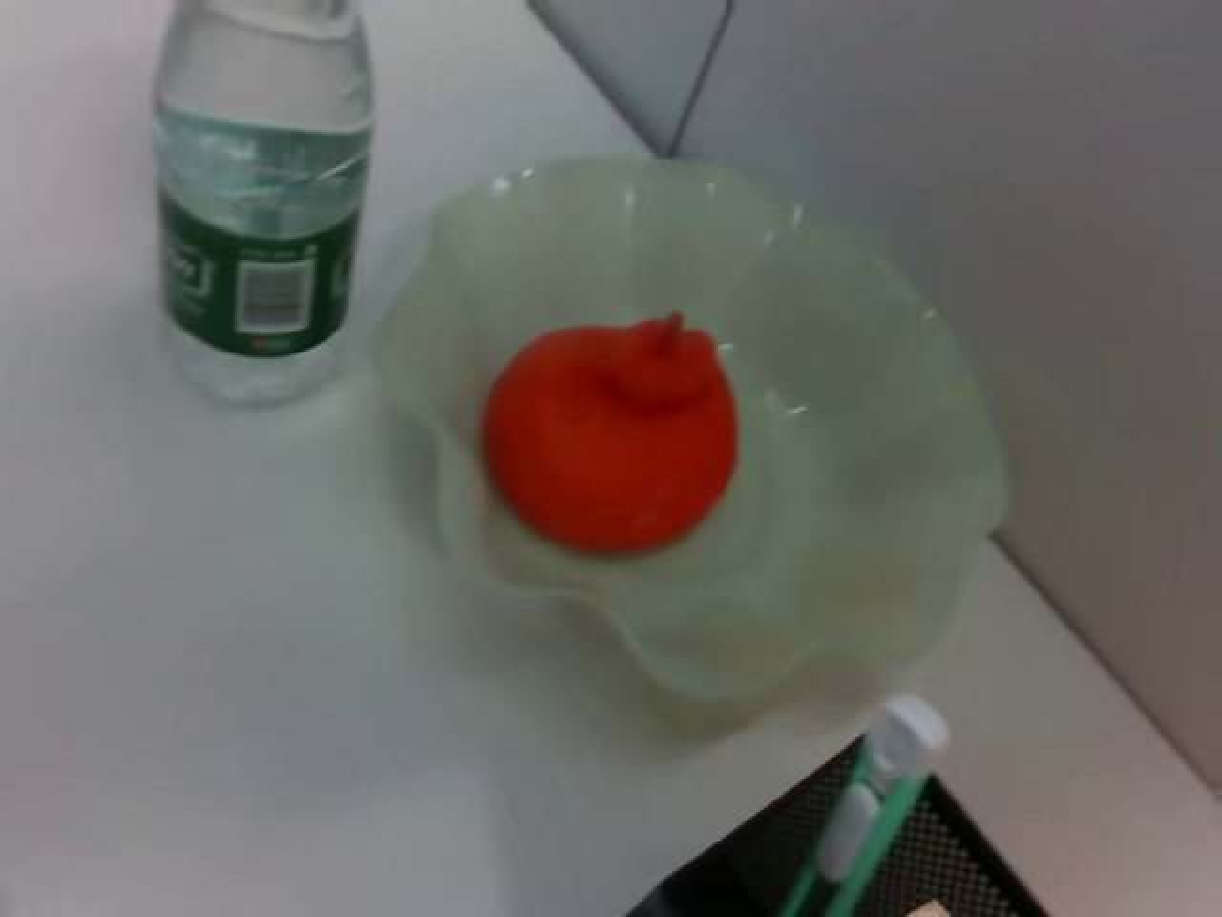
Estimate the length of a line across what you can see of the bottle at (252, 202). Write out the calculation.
Real span ≈ 5.6 cm
Edge pixels: (159, 202), (361, 202)
Span in the image = 361 - 159 = 202 px
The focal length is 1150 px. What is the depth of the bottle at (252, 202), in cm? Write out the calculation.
Distance from the camera = focal length · real span / span in the image = 1150 · 5.6 / 202 = 31.9 cm
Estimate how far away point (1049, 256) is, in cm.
39.0
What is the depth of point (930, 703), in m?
0.404
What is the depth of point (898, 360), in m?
0.428
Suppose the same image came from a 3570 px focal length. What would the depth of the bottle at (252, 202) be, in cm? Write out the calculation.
Distance from the camera = focal length · real span / span in the image = 3570 · 5.6 / 202 = 99.0 cm
